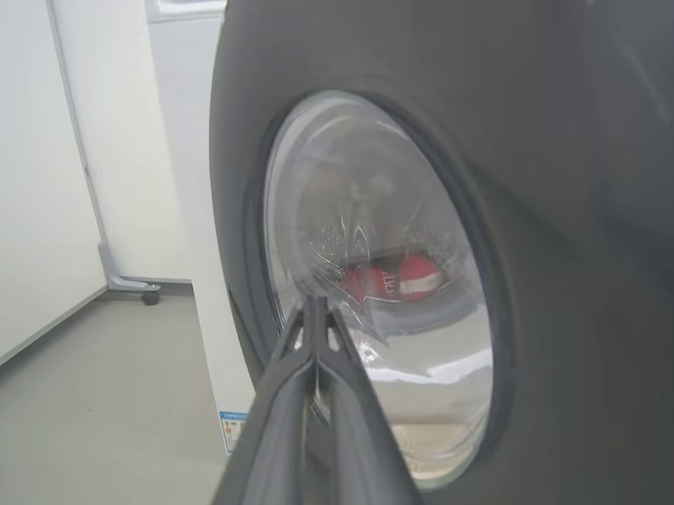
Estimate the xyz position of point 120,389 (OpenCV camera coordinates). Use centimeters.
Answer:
(-50.5, 32.3, 75.6)

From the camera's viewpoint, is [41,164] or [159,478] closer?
[159,478]

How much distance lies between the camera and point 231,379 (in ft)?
1.687

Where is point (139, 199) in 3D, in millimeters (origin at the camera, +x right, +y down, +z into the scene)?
(-592, -156, 975)

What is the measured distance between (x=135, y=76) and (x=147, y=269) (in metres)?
0.583

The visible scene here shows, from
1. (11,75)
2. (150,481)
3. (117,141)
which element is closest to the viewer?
(150,481)

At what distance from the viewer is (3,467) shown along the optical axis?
0.560 meters

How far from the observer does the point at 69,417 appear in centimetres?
67.7

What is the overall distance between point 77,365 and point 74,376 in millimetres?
47

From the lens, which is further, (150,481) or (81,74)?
(81,74)

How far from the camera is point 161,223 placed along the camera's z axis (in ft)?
3.290

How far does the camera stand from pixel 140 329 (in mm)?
982

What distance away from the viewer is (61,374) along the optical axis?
79.9 cm

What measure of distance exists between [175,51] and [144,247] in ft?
2.789

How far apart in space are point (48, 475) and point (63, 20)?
1.048 meters

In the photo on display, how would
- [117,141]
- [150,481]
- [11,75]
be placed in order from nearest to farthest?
[150,481]
[11,75]
[117,141]

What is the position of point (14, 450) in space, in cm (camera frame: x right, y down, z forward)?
(-62.5, 38.7, 59.4)

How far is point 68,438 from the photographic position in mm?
630

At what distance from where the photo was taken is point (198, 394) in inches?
29.62

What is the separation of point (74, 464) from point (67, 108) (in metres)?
0.881

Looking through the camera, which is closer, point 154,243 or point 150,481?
point 150,481

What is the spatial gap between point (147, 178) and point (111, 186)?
0.130 metres

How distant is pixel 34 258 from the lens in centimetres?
80.6
